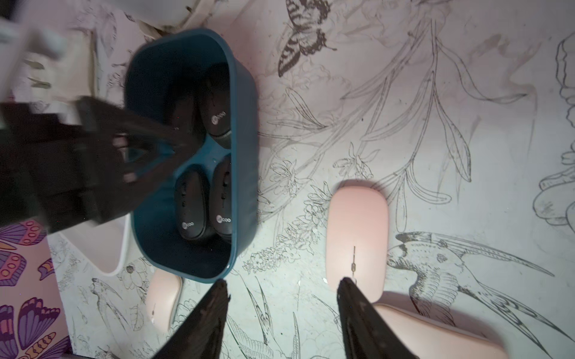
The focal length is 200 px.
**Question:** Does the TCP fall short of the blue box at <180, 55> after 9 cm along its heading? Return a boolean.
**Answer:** True

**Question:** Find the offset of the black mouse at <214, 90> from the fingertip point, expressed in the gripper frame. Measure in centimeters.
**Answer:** left: 8, up: 7, forward: 19

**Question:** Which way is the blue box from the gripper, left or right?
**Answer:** left

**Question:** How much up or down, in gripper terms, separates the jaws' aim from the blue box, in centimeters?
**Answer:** up: 10

